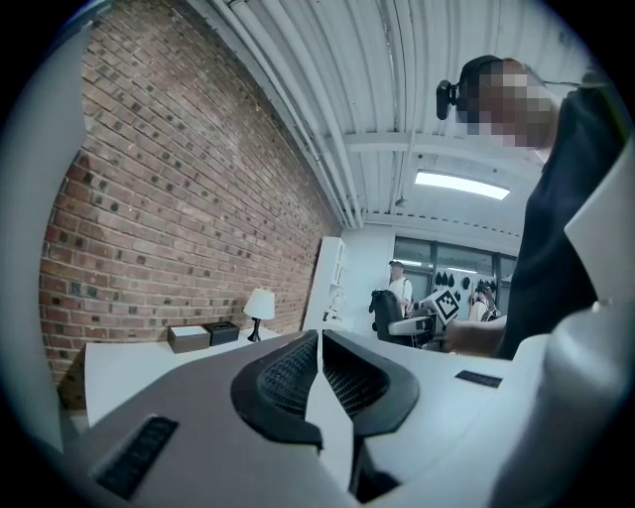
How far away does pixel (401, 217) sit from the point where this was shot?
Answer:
About 3.03 m from the camera.
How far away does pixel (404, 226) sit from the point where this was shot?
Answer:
Depth: 2.99 m.
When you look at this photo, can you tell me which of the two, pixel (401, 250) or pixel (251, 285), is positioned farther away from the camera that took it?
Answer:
Pixel (401, 250), it's more distant.
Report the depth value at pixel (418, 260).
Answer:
The depth is 3.08 m.
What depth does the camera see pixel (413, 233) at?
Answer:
About 3.09 m.
